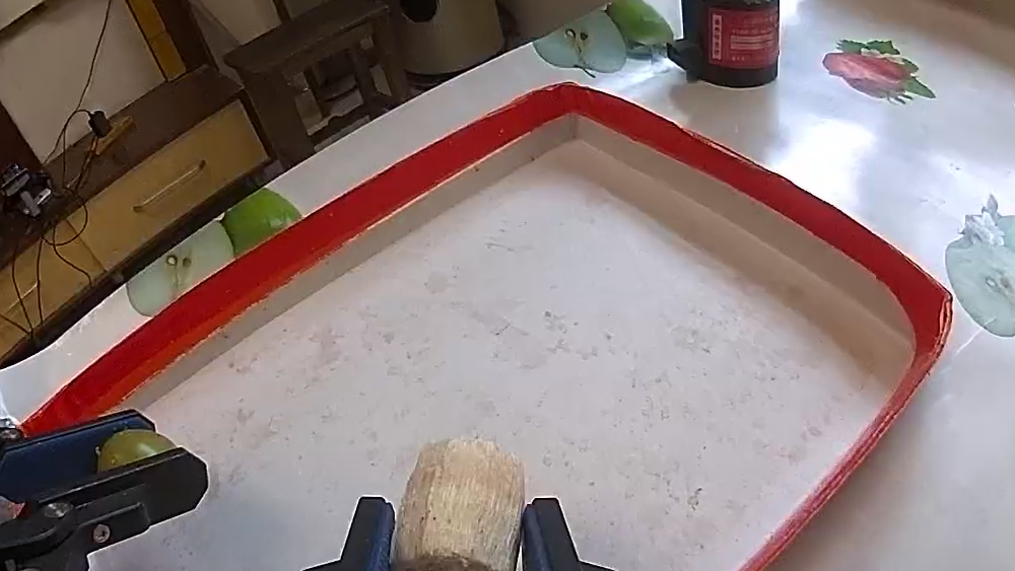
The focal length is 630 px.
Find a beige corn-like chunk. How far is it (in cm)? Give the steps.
Location: (461, 530)
Opposite edges: (399, 511), (520, 526)
Apparent span = sqrt((520 - 399)^2 + (526 - 511)^2) = 122 px
Real span: about 2.3 cm
Distance from the camera = focal length * real span / apparent span = 630 * 2.3 / 122 = 11.9 cm
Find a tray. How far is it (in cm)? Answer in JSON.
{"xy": [926, 307], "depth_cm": 16.4}
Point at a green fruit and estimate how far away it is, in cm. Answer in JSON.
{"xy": [131, 446], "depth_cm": 17.0}
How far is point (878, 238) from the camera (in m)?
0.176
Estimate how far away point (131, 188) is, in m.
1.486
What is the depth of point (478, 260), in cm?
25.4
